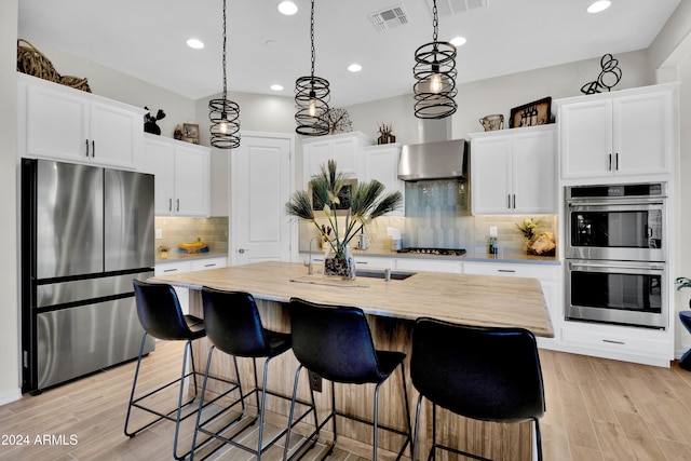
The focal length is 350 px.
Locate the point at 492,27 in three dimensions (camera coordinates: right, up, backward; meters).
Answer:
(1.35, 1.86, -3.17)

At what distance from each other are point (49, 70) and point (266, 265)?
2491 millimetres

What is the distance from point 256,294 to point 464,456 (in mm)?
1318

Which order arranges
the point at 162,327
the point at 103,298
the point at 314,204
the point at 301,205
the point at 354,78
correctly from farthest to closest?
the point at 314,204 → the point at 354,78 → the point at 103,298 → the point at 301,205 → the point at 162,327

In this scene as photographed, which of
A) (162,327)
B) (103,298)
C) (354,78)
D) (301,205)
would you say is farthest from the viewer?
(354,78)

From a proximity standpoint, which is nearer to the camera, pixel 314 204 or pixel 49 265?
pixel 49 265

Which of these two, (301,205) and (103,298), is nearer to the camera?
(301,205)

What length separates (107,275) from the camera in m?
3.11

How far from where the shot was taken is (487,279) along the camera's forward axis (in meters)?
2.30

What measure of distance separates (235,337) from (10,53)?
9.12ft

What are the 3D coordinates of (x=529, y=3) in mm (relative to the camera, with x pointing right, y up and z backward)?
(1501, 1849, -2826)

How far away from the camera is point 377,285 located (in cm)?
211

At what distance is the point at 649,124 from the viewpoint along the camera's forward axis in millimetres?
3133

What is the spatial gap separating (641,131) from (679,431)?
2455mm

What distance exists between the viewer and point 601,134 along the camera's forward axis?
3301 millimetres

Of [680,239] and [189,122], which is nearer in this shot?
[680,239]

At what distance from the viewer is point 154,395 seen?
2.63 metres

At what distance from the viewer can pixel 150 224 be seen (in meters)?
3.46

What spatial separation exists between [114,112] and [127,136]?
0.78ft

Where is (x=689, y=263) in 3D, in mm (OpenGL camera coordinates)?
(3228, -314, -3254)

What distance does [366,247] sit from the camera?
4.85 meters

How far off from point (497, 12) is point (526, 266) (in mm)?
2376

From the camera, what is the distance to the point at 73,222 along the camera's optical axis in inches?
112
